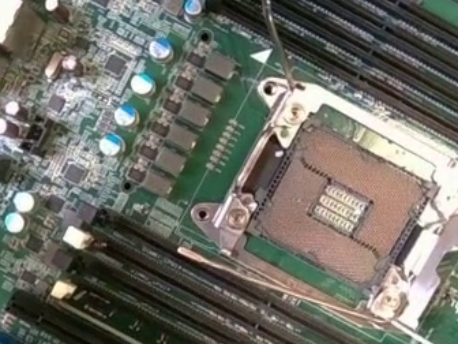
Question: What's the grasp width for the empty processor socket seen at (340,204) (cm)?
Answer: 5.7 cm

Question: Please report the distance between the lens and the motherboard seen at (87,74). Measure in cm.
Answer: 21.4 cm

Question: Find the distance between the empty processor socket seen at (340,204) and the camera. Measure in cm.
Answer: 21.5 cm

